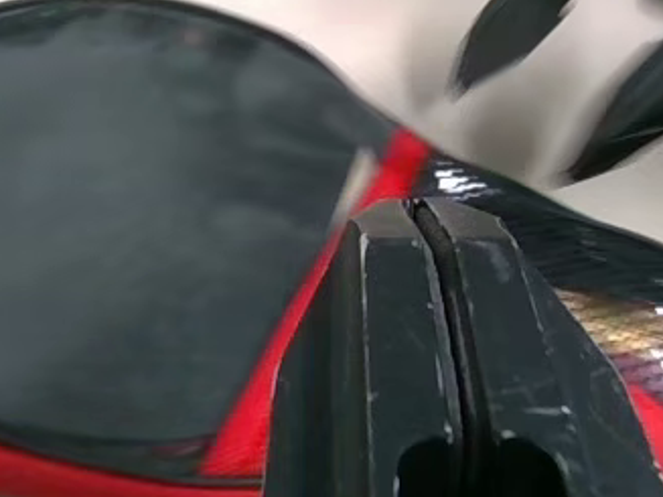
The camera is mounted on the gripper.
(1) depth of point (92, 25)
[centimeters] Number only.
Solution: 26
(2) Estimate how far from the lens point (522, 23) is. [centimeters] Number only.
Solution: 27
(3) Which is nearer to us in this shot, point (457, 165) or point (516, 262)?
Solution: point (516, 262)
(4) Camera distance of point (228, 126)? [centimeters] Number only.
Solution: 26
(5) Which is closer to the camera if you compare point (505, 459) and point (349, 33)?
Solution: point (505, 459)
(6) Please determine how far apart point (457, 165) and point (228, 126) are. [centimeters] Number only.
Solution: 7
